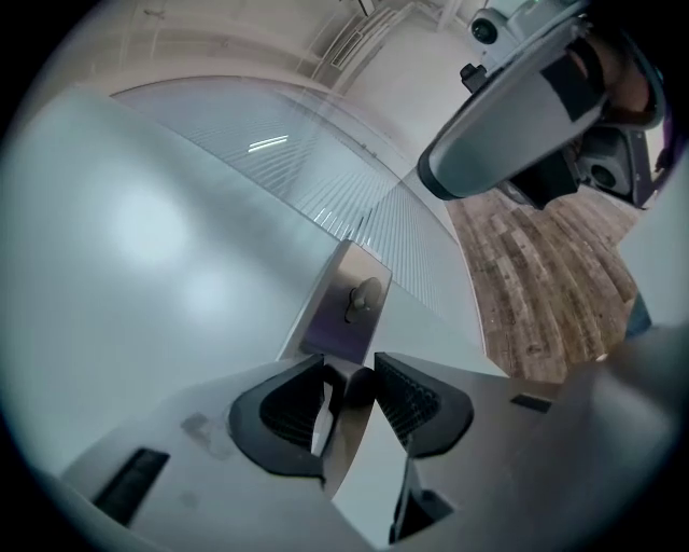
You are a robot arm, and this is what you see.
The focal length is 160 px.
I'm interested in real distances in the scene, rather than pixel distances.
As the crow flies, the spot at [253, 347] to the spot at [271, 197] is 12.4 inches.
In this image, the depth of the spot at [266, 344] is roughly 8.9 inches.
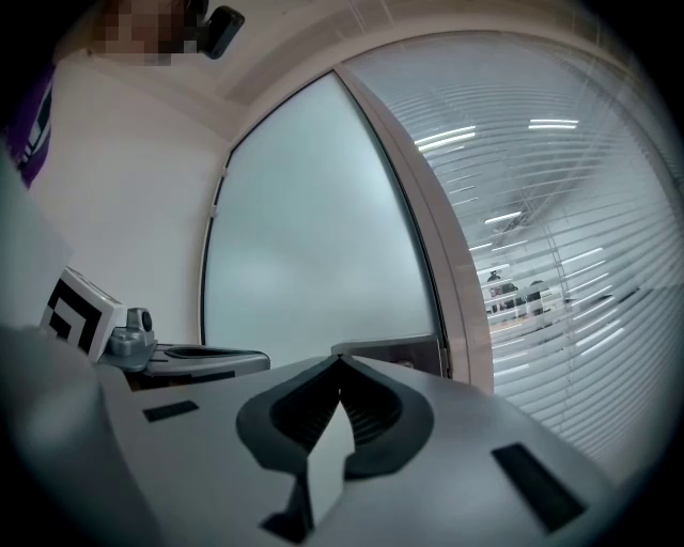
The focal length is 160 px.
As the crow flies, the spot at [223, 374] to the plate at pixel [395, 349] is 8.4 inches.
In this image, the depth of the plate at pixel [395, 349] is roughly 8.6 inches.
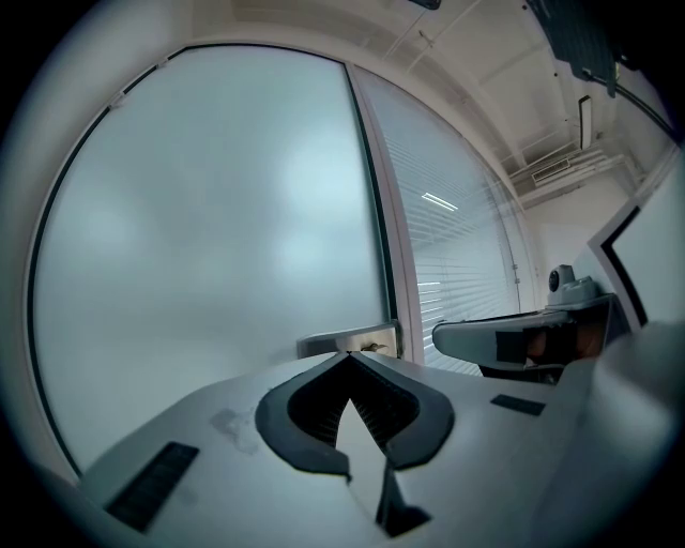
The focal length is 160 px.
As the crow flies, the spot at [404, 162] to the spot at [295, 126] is 12.5 inches.
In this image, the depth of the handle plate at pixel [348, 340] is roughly 9.8 inches.
